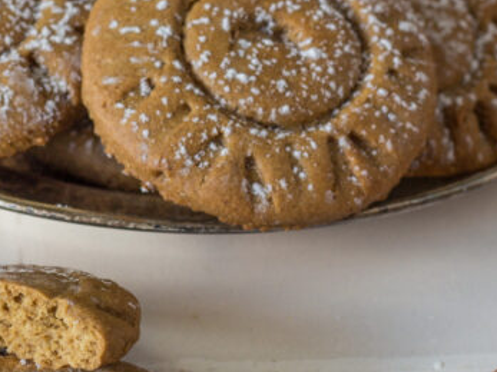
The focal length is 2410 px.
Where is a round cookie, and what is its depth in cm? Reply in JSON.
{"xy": [257, 79], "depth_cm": 51.1}
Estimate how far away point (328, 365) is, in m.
0.51
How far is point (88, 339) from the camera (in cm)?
47.7
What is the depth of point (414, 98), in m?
0.52
